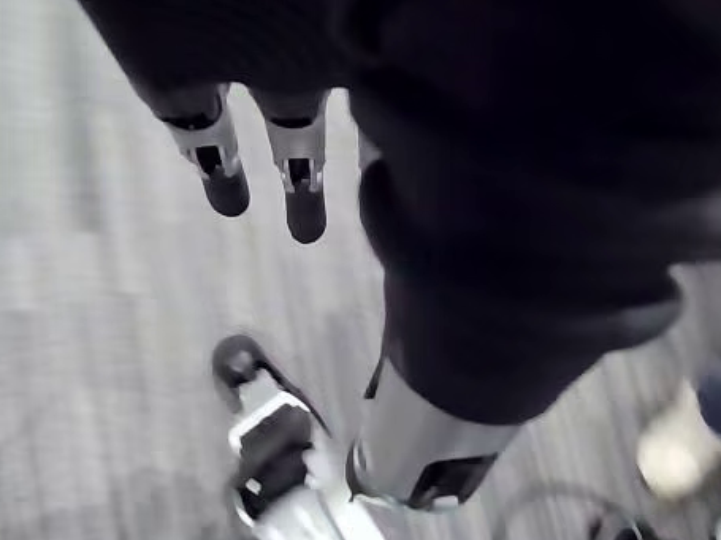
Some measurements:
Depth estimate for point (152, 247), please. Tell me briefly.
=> Around 57.8 centimeters.
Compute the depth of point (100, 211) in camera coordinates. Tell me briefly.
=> 56.5 centimeters from the camera.
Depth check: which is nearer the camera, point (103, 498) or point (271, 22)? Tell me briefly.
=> Point (271, 22), I think.
